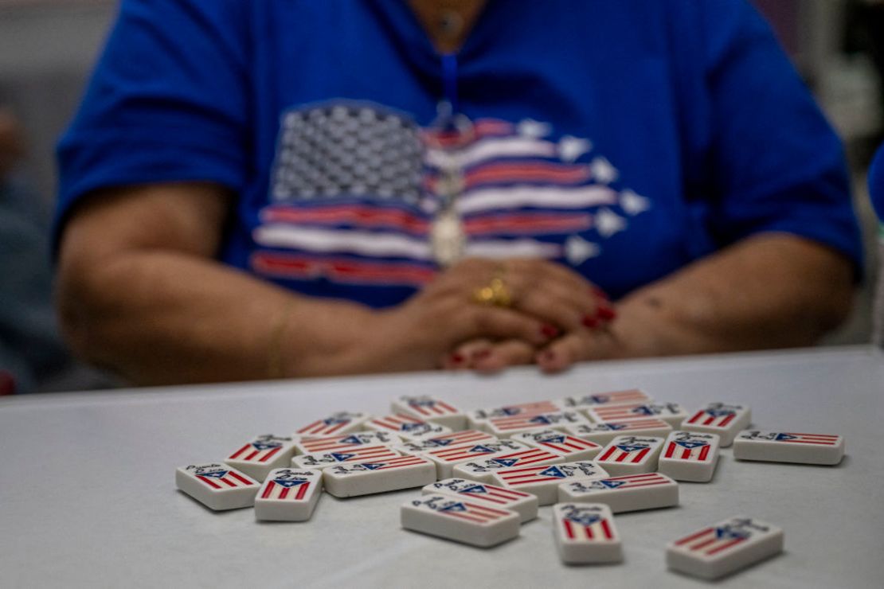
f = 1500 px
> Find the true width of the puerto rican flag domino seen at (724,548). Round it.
2 cm
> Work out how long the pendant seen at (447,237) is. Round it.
4 cm
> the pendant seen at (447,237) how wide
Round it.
3 cm
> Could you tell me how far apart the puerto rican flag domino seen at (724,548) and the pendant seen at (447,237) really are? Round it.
51 cm
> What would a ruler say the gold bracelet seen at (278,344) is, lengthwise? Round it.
6 cm
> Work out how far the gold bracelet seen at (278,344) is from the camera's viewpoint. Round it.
105 cm
